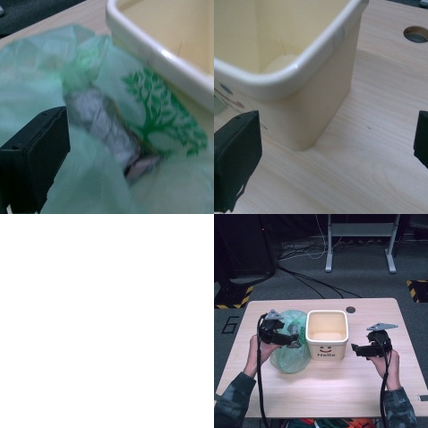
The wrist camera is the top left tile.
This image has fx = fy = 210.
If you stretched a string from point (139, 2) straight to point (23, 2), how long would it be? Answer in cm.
165.5 cm

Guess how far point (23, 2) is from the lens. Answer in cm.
159.8 cm

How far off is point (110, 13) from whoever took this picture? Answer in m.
0.193 m

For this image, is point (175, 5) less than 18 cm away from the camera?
no

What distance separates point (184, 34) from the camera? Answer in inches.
10.8 in

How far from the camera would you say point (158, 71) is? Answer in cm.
17.4 cm

